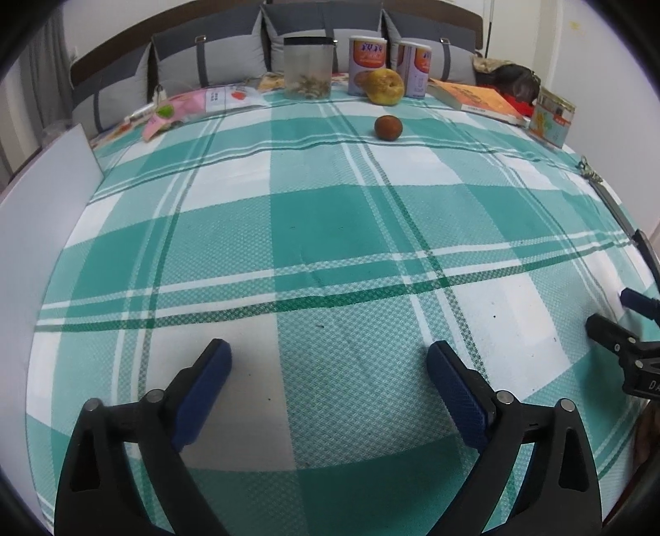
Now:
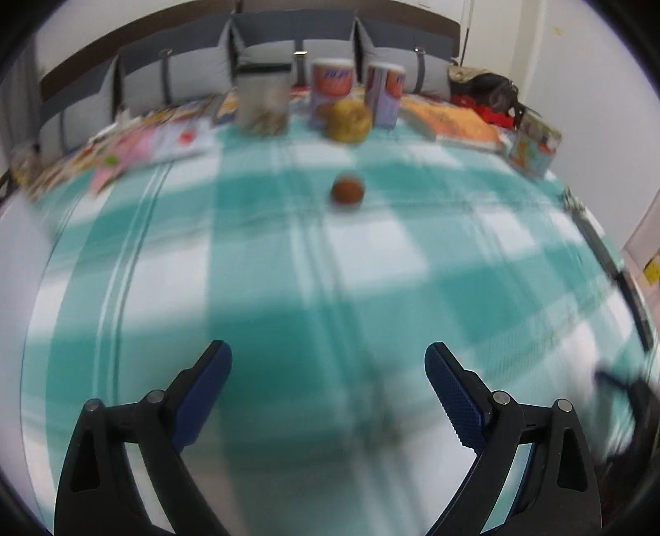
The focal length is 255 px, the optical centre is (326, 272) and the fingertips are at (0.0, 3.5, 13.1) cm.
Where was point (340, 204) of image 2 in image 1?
[382, 137]
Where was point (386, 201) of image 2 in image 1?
[421, 141]
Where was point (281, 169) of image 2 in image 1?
[329, 114]
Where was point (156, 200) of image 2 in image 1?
[215, 134]
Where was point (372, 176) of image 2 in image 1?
[407, 124]
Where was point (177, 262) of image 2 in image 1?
[238, 171]
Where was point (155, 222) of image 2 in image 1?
[214, 149]
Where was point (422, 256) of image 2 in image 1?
[455, 172]
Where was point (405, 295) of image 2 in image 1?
[443, 191]
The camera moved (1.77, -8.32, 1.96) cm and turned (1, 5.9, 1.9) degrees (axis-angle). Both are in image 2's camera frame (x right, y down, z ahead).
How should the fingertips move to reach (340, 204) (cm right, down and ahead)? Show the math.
Same point in image 1: (382, 137)
Lens distortion: too large to triangulate
Estimated depth ≈ 23.7 cm
Right of the camera ≈ 1.3 cm
Down from the camera ≈ -6.5 cm
From the fingertips = (right, down, depth) - fingertips = (1.3, -6.5, 23.7) - (0.0, 3.5, 13.1) = (1.3, -10.0, 10.6) cm
Between the fingers? no
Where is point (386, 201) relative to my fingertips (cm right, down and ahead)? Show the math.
Same point in image 1: (421, 141)
Lens distortion: too large to triangulate
Estimated depth ≈ 24.9 cm
Right of the camera ≈ 6.1 cm
Down from the camera ≈ -7.3 cm
From the fingertips = (right, down, depth) - fingertips = (6.1, -7.3, 24.9) - (0.0, 3.5, 13.1) = (6.1, -10.8, 11.8) cm
Between the fingers? no
